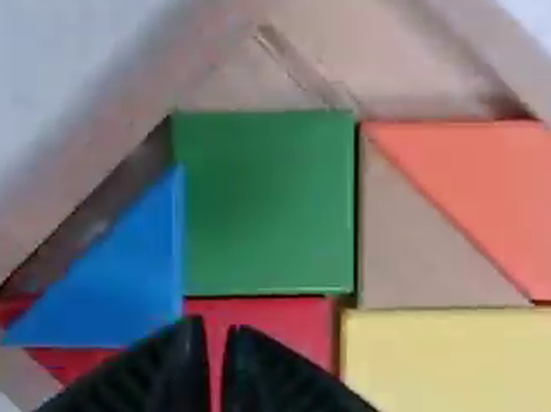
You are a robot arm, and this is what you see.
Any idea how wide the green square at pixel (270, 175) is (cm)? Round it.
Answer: 3
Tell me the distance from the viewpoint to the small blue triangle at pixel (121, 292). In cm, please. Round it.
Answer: 15
